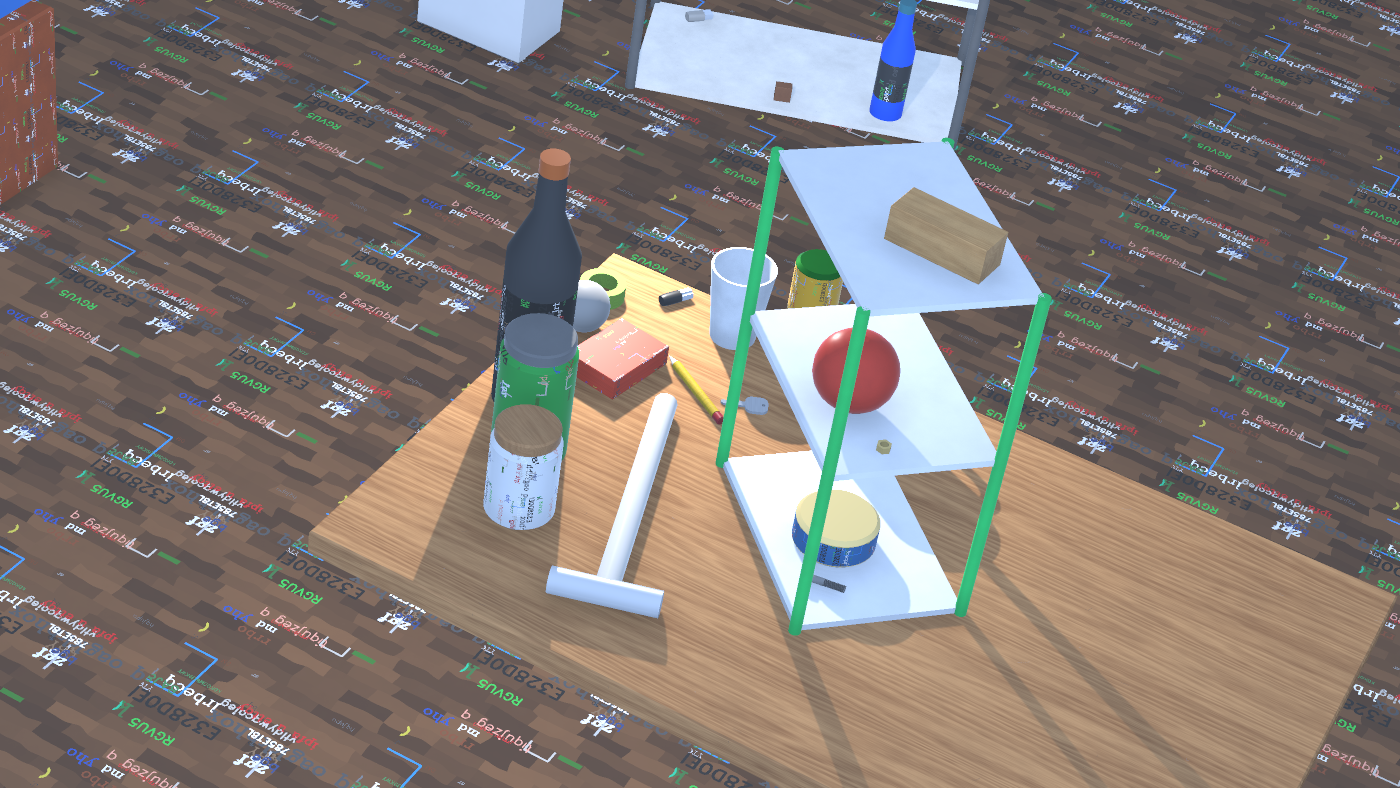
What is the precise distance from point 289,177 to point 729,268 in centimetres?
169.3

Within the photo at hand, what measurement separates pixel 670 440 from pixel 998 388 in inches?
60.67

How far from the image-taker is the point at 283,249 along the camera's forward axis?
4.19 meters

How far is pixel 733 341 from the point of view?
9.267 ft

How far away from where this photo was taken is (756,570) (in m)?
2.56

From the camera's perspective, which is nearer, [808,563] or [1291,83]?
[808,563]

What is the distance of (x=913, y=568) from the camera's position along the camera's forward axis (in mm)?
2585

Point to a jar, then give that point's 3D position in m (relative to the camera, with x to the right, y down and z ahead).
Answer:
(523, 467), at (-0.169, 0.071, 2.504)

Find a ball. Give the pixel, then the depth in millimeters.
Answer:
(590,306), 2785 millimeters

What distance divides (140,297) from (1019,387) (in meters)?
2.04

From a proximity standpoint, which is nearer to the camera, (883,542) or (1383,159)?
(883,542)

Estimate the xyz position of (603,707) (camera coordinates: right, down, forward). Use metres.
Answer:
(-0.129, 0.420, 3.493)

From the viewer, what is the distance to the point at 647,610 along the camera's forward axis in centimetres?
247.7

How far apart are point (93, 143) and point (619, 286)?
177.3cm

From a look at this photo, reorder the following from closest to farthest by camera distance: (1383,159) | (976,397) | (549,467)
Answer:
1. (549,467)
2. (976,397)
3. (1383,159)

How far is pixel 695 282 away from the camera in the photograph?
14.004 ft

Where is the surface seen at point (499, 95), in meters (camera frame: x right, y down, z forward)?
(-0.356, -0.530, 4.626)

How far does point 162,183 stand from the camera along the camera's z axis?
428.6 centimetres

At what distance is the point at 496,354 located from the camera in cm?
267.9
